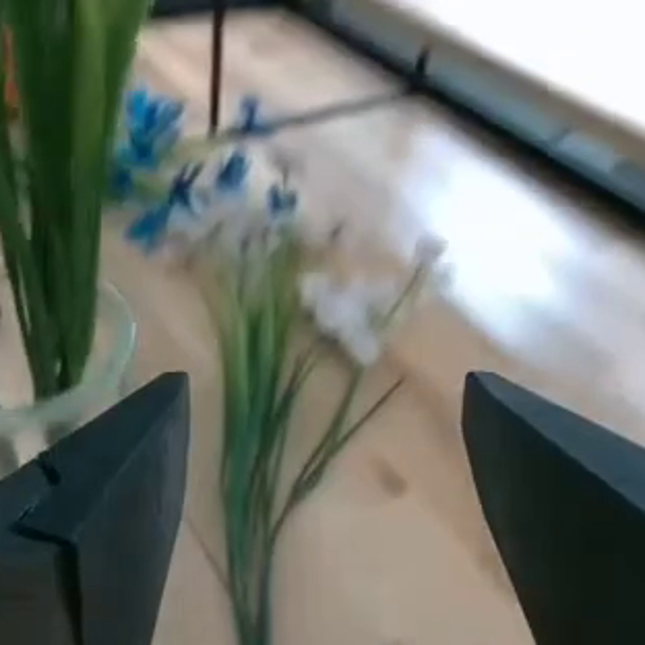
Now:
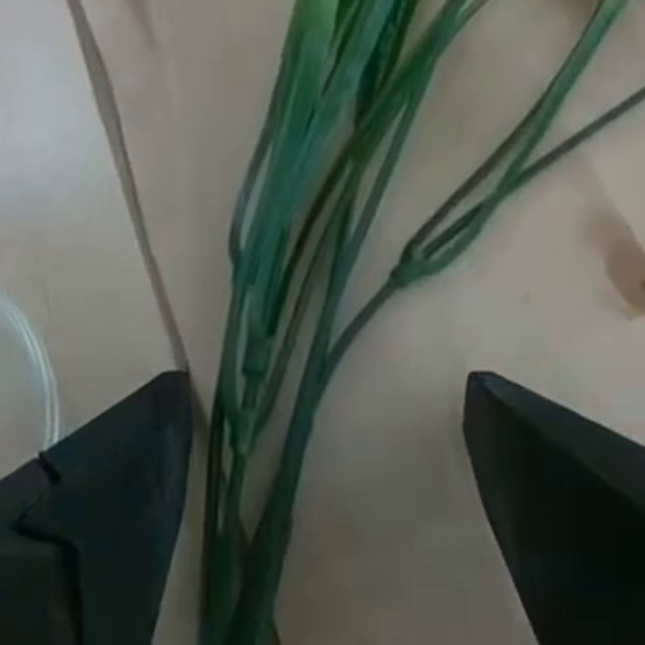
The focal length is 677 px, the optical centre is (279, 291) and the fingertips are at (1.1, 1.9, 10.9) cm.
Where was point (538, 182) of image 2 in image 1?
[344, 449]
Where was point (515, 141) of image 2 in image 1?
[331, 431]
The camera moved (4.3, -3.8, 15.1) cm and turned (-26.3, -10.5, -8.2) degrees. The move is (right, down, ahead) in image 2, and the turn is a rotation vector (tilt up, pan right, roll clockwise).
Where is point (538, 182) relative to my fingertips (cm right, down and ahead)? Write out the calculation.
Match in image 1: (344, 449)
Lens distortion: too large to triangulate
Estimated depth ≈ 13.0 cm
Right of the camera = (x − centre x) × depth ÷ focal length = (538 − 279) × 13.0 ÷ 677 = 5.0 cm
Down from the camera = (y − centre y) × depth ÷ focal length = (182 − 291) × 13.0 ÷ 677 = -2.1 cm
Offset = (right, down, depth) − fingertips = (5.0, -2.1, 13.0) − (1.1, 1.9, 10.9) = (3.9, -4.0, 2.1) cm
Between the fingers? no
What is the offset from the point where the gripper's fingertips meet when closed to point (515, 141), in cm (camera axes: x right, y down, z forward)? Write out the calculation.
Match in image 1: (331, 431)
Lens distortion: too large to triangulate
Estimated depth ≈ 13.2 cm
Right of the camera = (x − centre x) × depth ÷ focal length = (515 − 279) × 13.2 ÷ 677 = 4.6 cm
Down from the camera = (y − centre y) × depth ÷ focal length = (141 − 291) × 13.2 ÷ 677 = -2.9 cm
Offset = (right, down, depth) − fingertips = (4.6, -2.9, 13.2) − (1.1, 1.9, 10.9) = (3.5, -4.8, 2.3) cm
Between the fingers? no
